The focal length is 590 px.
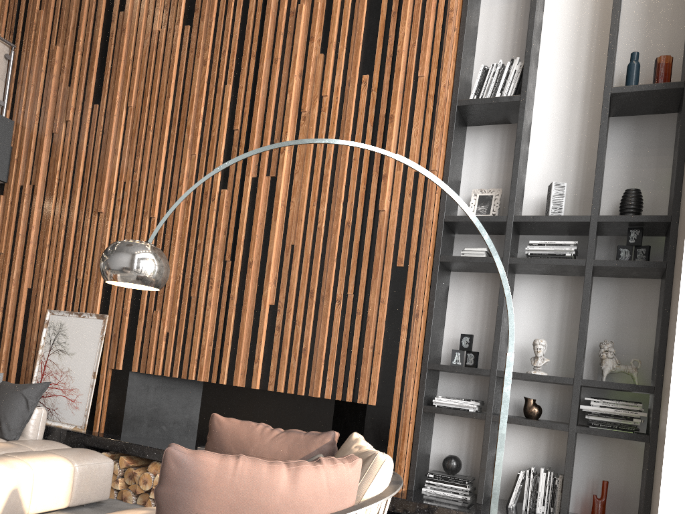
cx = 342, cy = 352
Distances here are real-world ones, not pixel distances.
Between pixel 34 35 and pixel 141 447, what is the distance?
4232 millimetres

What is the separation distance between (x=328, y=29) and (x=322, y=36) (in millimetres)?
63

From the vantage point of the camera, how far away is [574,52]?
13.5 ft

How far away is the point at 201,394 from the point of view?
5102 millimetres

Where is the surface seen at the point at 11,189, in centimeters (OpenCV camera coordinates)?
(-318, -156, 561)

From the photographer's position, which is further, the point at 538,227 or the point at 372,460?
the point at 538,227

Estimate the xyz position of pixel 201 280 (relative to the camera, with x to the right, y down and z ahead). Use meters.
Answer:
(-1.11, -0.57, 4.61)

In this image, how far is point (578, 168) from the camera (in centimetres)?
403

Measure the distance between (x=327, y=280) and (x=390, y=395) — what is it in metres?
0.94

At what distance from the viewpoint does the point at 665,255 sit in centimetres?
364

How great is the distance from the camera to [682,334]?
3.03 m

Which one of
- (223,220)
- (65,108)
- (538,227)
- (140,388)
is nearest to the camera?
(538,227)

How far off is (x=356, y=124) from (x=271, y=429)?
92.0 inches

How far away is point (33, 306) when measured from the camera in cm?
538

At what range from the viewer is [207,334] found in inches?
179

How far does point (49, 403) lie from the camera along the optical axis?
5.07 meters

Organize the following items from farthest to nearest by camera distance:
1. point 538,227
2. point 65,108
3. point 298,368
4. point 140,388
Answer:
point 65,108 > point 140,388 > point 298,368 > point 538,227

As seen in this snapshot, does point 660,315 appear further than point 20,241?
No

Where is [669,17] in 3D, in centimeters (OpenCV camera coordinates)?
(216, -222, 387)

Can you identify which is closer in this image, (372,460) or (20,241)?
(372,460)

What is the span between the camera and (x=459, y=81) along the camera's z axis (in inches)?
160

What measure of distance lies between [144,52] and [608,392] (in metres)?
4.65

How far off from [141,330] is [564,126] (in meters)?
3.58
